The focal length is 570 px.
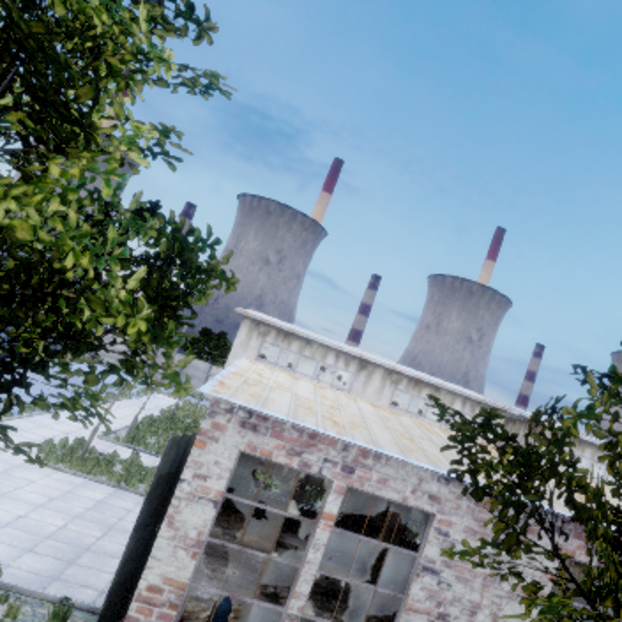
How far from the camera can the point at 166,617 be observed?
957 cm

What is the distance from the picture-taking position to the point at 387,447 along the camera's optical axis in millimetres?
10318

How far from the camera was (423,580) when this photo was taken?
9744 millimetres

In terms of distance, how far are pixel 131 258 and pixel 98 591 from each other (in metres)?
8.48

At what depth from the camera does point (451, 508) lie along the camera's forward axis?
390 inches

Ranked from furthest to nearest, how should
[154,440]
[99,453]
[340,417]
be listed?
[154,440], [99,453], [340,417]

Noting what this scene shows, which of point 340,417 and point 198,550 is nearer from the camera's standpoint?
point 198,550

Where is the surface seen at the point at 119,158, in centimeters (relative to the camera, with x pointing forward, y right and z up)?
(592, -179, 145)

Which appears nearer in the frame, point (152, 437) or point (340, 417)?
point (340, 417)

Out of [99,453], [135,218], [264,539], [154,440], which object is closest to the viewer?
[135,218]

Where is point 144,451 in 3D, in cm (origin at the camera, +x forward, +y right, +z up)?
(2777, -754, -670)

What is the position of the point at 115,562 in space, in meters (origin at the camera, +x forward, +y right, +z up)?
(14.60, -4.66, -6.27)

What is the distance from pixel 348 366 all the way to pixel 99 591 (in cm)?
2083

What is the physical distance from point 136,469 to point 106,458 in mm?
1767

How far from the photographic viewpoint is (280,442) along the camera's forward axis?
9928mm

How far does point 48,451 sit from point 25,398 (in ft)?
39.9

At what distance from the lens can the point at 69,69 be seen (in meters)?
4.57

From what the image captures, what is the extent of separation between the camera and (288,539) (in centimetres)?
2059

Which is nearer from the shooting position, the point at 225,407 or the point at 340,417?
the point at 225,407

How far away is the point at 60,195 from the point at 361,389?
26276 millimetres

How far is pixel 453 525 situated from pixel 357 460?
215cm

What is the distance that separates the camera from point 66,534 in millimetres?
15485

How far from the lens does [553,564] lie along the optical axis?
9846 millimetres
